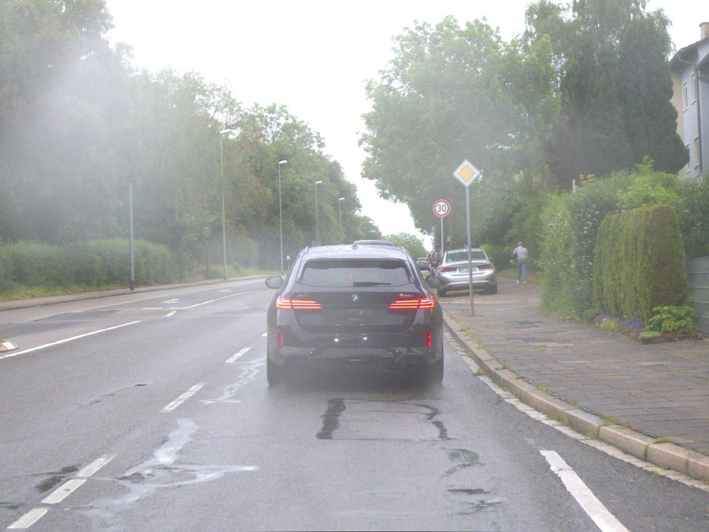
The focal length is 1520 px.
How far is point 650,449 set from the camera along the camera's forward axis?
35.6ft

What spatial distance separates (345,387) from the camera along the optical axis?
49.5 feet

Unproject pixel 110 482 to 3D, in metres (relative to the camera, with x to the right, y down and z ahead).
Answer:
(-1.58, 1.39, 9.83)

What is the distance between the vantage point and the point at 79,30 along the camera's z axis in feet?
223

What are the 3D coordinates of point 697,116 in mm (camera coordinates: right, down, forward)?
(14939, -6448, 65992)

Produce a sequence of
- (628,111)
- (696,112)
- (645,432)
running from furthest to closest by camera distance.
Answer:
(696,112) > (628,111) > (645,432)

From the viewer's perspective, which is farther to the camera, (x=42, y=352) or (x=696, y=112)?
(x=696, y=112)

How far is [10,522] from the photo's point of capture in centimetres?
820

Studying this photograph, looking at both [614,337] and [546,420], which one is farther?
[614,337]

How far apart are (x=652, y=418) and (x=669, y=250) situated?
883cm

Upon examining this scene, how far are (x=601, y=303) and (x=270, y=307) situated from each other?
12.4 meters

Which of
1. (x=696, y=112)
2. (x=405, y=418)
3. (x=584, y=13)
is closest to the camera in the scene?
(x=405, y=418)

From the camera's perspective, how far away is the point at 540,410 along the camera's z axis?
46.3ft

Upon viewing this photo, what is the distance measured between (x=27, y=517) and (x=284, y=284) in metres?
6.77

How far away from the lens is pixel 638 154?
2120 inches

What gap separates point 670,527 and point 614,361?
9.93 metres

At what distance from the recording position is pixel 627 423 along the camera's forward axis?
39.1 ft

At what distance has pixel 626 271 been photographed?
23867mm

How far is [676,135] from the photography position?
54.3 meters

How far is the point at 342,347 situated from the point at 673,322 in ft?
23.8

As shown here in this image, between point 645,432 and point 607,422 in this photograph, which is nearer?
point 645,432

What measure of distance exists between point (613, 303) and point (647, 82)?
3057 centimetres

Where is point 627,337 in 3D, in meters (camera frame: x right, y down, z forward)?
(3.97, 1.03, 22.11)
